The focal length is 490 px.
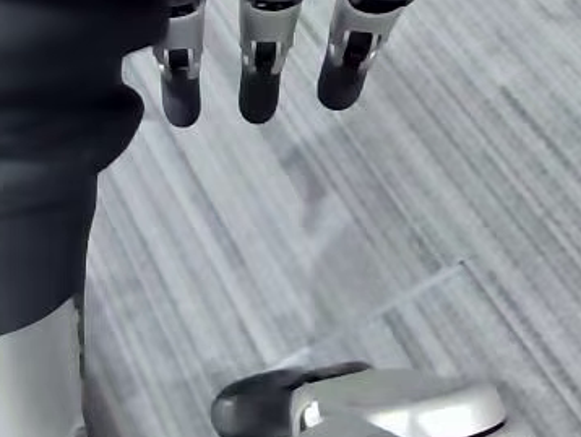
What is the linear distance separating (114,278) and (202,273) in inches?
4.62

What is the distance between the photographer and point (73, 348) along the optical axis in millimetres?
129

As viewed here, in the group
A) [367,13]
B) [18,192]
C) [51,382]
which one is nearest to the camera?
[18,192]

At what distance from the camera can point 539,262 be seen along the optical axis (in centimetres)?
59.9

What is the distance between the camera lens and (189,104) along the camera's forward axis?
15.7 centimetres

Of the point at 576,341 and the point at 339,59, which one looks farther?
the point at 576,341

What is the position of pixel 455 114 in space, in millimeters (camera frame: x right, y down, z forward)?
(196, -127, 647)

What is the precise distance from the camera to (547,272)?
596 mm

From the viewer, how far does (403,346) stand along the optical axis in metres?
0.576

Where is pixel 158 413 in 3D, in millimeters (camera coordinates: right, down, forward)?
(-156, 231, 560)

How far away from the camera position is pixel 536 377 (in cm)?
56.7

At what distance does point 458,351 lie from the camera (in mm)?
574

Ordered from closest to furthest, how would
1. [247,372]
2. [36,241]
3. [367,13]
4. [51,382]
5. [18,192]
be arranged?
[18,192] → [36,241] → [51,382] → [367,13] → [247,372]

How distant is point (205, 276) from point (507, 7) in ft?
1.696

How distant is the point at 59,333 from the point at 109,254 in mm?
528

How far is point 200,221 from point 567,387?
1.427 feet

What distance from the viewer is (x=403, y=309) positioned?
0.587 m

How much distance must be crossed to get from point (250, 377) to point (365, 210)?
0.242 m

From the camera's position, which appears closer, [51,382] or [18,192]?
[18,192]

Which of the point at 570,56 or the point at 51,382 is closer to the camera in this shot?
the point at 51,382

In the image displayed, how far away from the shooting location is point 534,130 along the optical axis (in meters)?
0.640

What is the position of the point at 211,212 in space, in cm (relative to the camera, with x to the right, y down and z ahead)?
(-10.2, -0.9, 62.7)

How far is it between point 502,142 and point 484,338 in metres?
0.231
